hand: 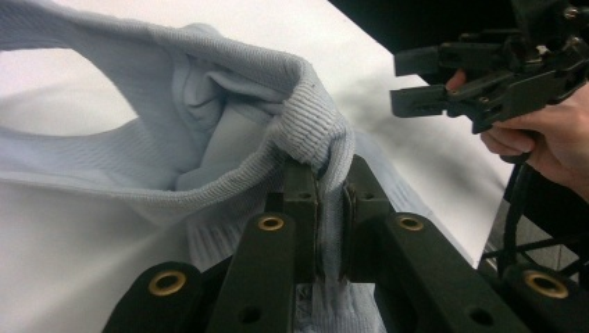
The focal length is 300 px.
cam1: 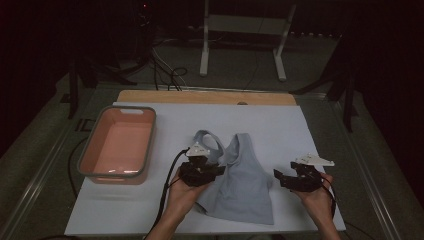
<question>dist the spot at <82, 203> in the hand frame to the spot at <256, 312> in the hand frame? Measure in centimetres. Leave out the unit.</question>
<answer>17.8</answer>
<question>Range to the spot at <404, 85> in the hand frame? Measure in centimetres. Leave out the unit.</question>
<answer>39.9</answer>
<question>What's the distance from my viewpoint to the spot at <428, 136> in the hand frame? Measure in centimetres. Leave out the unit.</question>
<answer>35.3</answer>
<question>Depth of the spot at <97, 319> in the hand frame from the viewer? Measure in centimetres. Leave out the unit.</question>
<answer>15.3</answer>
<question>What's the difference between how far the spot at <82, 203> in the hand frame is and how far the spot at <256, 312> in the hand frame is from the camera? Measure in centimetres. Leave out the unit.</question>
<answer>13.0</answer>
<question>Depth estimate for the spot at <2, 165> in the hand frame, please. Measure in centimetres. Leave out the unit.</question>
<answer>17.3</answer>
